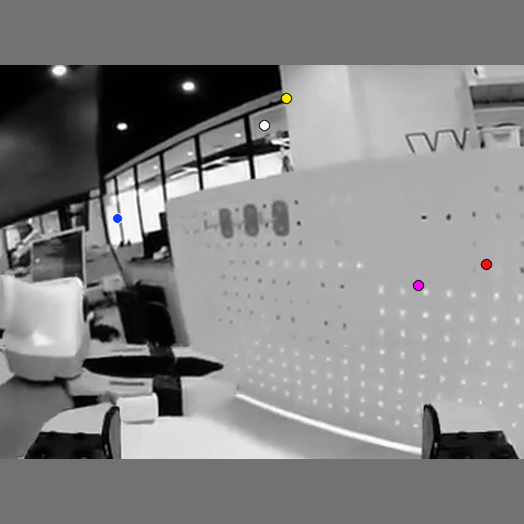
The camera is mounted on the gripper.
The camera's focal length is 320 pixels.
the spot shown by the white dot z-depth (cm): 390
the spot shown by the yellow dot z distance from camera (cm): 277
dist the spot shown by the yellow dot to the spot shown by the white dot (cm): 117
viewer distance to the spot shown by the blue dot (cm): 538
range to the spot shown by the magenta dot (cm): 30
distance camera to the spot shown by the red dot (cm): 25
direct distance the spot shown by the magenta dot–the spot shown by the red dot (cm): 8
